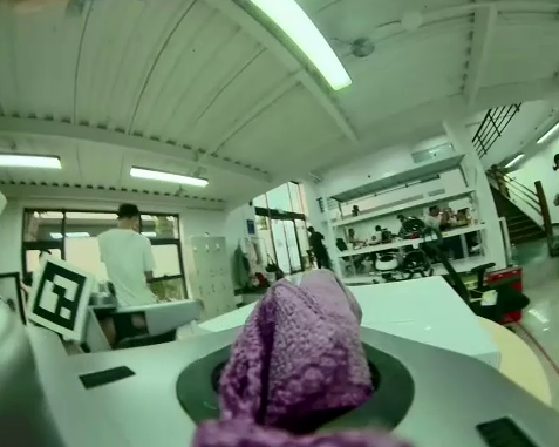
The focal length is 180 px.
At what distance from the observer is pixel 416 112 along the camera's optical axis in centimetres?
196.1

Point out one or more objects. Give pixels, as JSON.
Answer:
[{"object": "cloth", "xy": [294, 366]}]

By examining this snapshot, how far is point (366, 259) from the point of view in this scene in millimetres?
5050

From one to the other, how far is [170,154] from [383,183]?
3037mm

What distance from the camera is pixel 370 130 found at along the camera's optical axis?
8.039 feet

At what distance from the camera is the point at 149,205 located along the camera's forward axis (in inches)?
144.20

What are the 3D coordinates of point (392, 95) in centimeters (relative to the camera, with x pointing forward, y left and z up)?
(181.4, -145.8, 174.8)

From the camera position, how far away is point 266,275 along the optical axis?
5199 millimetres

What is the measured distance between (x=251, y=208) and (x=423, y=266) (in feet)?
16.191

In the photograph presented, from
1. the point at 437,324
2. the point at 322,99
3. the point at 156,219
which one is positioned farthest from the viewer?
the point at 156,219

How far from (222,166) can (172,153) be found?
842 mm

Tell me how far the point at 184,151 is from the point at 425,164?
10.691 feet

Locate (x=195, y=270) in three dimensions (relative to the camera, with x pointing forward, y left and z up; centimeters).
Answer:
(362.1, 185.2, -100.1)

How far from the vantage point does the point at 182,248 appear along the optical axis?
4062mm

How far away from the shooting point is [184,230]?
4.122 m

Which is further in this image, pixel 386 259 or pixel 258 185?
pixel 258 185

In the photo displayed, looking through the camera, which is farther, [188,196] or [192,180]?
[188,196]

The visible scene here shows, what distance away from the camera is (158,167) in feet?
9.101
